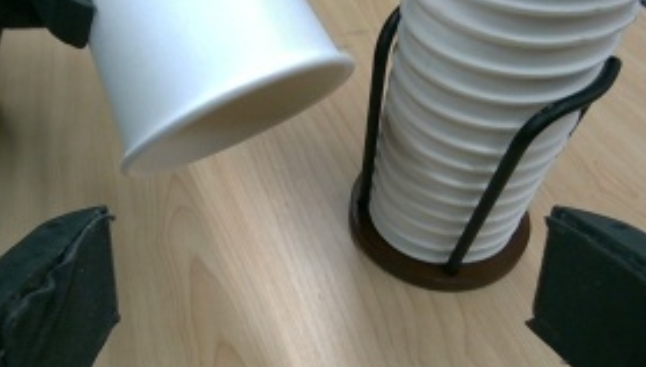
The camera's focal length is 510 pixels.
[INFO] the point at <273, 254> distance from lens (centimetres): 29.7
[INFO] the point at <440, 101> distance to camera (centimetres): 21.2
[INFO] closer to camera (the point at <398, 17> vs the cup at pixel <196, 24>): cup at pixel <196, 24>
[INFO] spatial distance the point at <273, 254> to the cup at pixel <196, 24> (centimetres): 18.4
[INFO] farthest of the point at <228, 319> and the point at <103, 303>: point at <228, 319>
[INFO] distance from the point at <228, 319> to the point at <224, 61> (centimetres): 17.2
